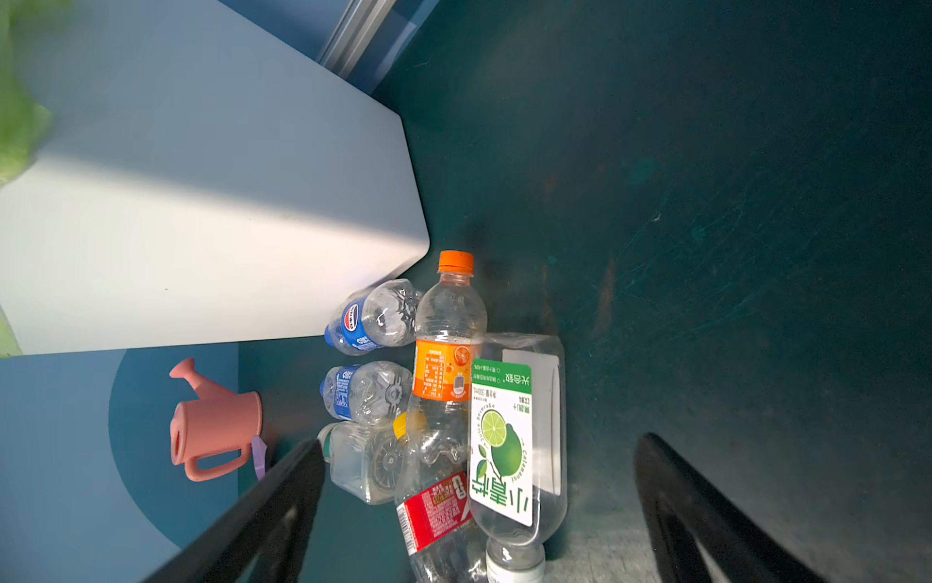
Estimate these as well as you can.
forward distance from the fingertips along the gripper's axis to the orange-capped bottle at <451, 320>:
15.5 cm
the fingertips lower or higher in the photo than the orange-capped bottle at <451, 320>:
lower
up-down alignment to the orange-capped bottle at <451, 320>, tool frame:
6.4 cm down
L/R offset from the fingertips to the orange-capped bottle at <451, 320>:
1.0 cm to the left
